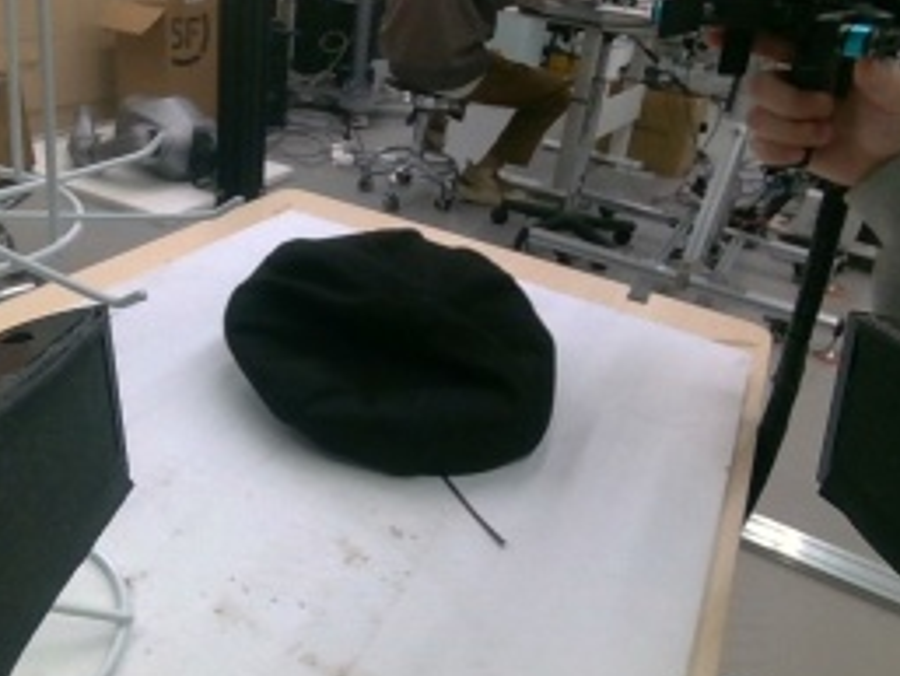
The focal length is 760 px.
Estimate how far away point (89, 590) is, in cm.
37.3
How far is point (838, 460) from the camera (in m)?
0.09
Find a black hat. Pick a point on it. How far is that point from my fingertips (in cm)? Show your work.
Where the fingertips would meet: pixel (460, 351), depth ≈ 11.4 cm
Black hat: pixel (386, 338), depth ≈ 50.5 cm
Forward = object depth - fingertip depth = 50.5 - 11.4 = 39.1 cm
Right of the fingertips ≈ -1.6 cm
Down from the fingertips ≈ 1.7 cm
Total distance = √(forward² + right² + down²) = √(39.1² + (-1.6)² + 1.7²) = 39.2 cm
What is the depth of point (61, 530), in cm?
8.2
